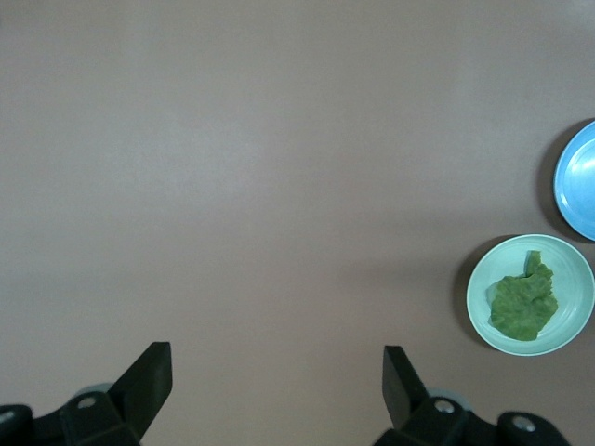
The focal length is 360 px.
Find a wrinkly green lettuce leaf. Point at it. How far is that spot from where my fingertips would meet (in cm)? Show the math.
Where the fingertips would meet: pixel (277, 363), depth ≈ 16.4 cm
Wrinkly green lettuce leaf: pixel (523, 304), depth ≈ 57.7 cm
Ahead = object depth − fingertip depth = 57.7 − 16.4 = 41.3 cm
Right of the fingertips ≈ 37.1 cm
Down from the fingertips ≈ 6.3 cm
Total distance = √(ahead² + right² + down²) = √(41.3² + 37.1² + 6.3²) = 55.9 cm
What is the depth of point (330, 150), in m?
0.573
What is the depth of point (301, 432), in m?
0.632
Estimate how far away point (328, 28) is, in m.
0.550
